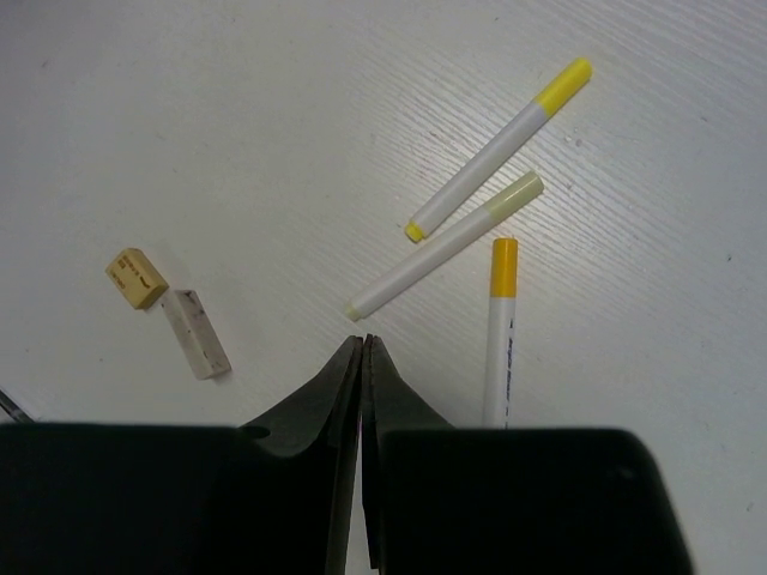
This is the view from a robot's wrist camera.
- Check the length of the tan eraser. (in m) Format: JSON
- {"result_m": 0.036}
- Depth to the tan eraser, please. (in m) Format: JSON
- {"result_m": 0.282}
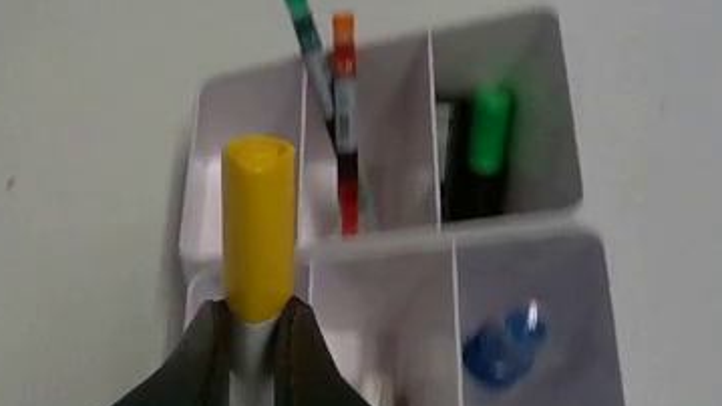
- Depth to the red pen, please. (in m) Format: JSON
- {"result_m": 0.349}
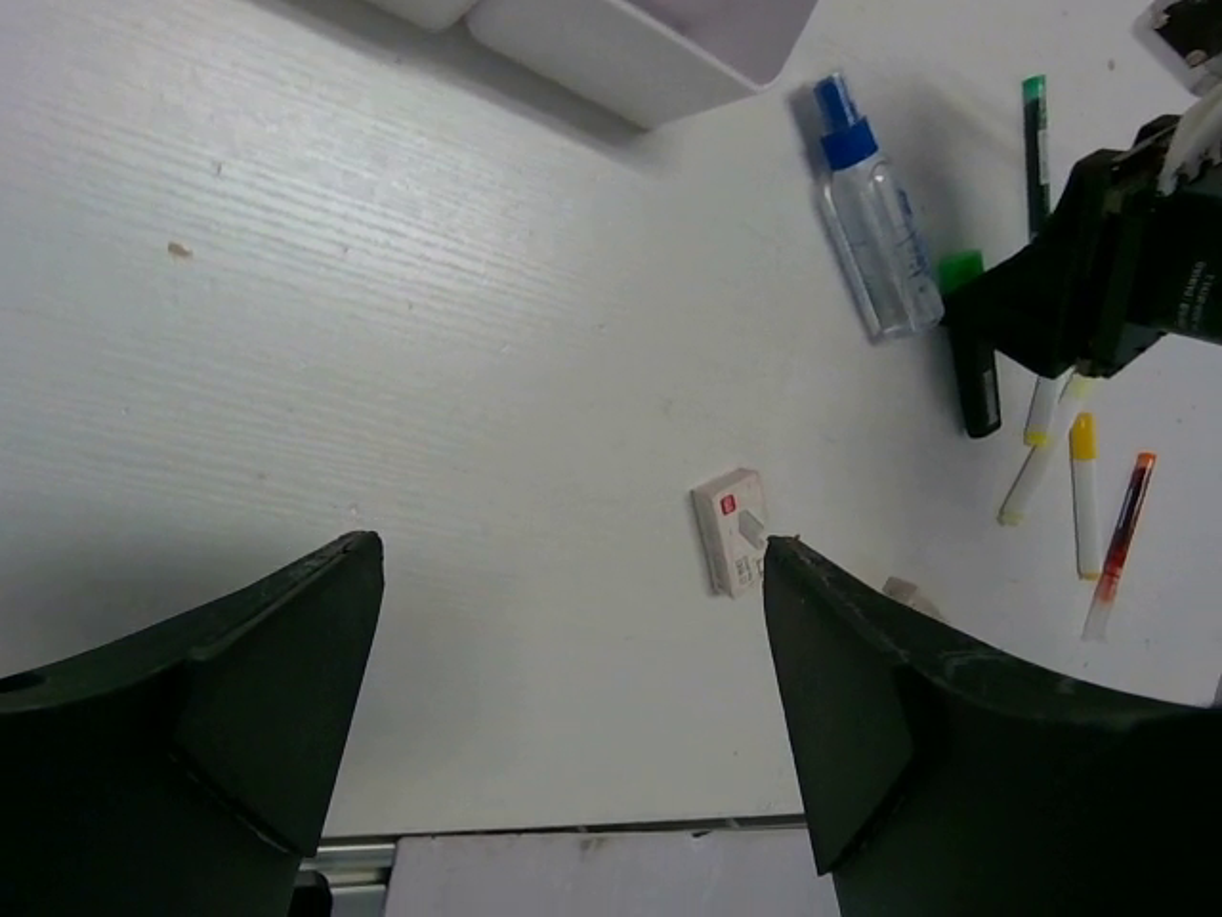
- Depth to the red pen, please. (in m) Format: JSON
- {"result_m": 0.539}
